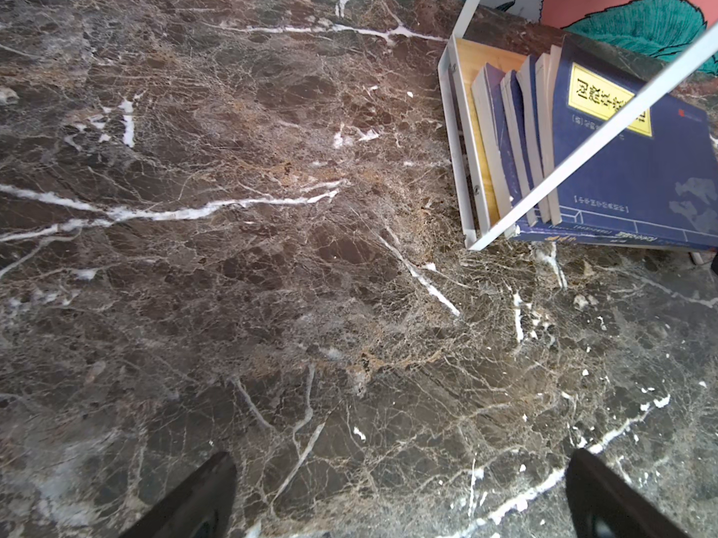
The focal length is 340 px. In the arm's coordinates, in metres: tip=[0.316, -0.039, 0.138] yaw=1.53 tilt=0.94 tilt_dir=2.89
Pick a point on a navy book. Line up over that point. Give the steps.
Navy book: pixel (650, 188)
Where the gripper would land: (336, 458)
Offset right in the image ~ 0.232 m
Offset up in the image ~ 0.182 m
Image right, in the arm's axes = (cos(yaw), sin(yaw)) = (cos(1.53), sin(1.53)) = (0.041, 0.999)
Image up, in the arm's axes = (-sin(yaw), cos(yaw)) = (-0.999, 0.041)
Move = offset right * image right + offset up * image up = 0.232 * (0.041, 0.999) + 0.182 * (-0.999, 0.041) = (-0.172, 0.239) m
Target = tip + move = (0.316, -0.039) + (-0.172, 0.239) = (0.144, 0.200) m
Length of the move = sqrt((-0.172)**2 + 0.239**2) = 0.294 m
Lined up before moving (within 0.02 m)? 0.294 >= 0.02, so no
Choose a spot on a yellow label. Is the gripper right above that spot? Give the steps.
Yellow label: pixel (596, 96)
Where the gripper would land: (336, 458)
Offset right in the image ~ 0.180 m
Offset up in the image ~ 0.245 m
Image right, in the arm's axes = (cos(yaw), sin(yaw)) = (cos(1.53), sin(1.53)) = (0.041, 0.999)
Image up, in the arm's axes = (-sin(yaw), cos(yaw)) = (-0.999, 0.041)
Move = offset right * image right + offset up * image up = 0.180 * (0.041, 0.999) + 0.245 * (-0.999, 0.041) = (-0.237, 0.190) m
Target = tip + move = (0.316, -0.039) + (-0.237, 0.190) = (0.079, 0.151) m
Length of the move = sqrt((-0.237)**2 + 0.190**2) = 0.304 m
Lined up (within 0.02 m)? 0.304 >= 0.02, so no
